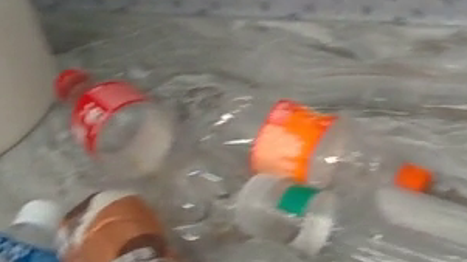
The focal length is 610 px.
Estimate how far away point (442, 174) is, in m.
0.411
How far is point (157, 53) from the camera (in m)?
0.612
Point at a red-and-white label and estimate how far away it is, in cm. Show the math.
Location: (96, 106)
Endpoints: (76, 135), (128, 84)
Span in the image = sqrt((128 - 76)^2 + (135 - 84)^2) = 73 px
True span ≈ 5.3 cm
Distance from the camera = focal length * true span / span in the image = 610 * 5.3 / 73 = 44.3 cm
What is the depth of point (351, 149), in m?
0.382
